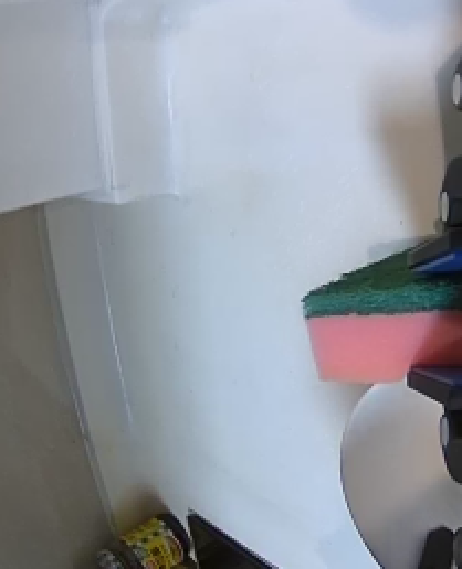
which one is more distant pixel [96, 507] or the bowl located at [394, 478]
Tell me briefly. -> Pixel [96, 507] is further.
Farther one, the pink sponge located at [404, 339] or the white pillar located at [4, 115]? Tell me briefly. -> The white pillar is the more distant one.
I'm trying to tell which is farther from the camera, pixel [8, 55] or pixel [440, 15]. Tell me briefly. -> The more distant is pixel [8, 55].
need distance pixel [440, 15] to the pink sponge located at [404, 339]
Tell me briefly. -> They're about 18.0 centimeters apart.
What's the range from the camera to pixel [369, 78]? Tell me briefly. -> Its depth is about 26.6 centimeters.
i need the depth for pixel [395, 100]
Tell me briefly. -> Around 25.8 centimeters.
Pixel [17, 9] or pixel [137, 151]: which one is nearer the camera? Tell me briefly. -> Looks like pixel [17, 9].
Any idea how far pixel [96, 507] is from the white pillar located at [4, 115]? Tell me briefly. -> Approximately 47.2 centimeters.
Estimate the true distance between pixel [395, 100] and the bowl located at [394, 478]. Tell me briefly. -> Around 19.6 centimeters.
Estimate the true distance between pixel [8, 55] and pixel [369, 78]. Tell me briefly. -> 23.1 centimeters or so.
